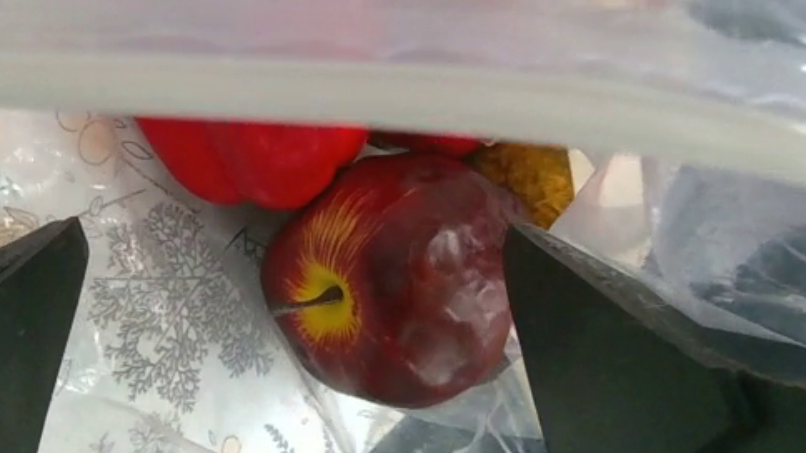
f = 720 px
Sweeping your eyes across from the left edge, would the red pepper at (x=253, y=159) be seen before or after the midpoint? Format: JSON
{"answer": "before"}
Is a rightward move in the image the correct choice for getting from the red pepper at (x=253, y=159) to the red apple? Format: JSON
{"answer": "yes"}
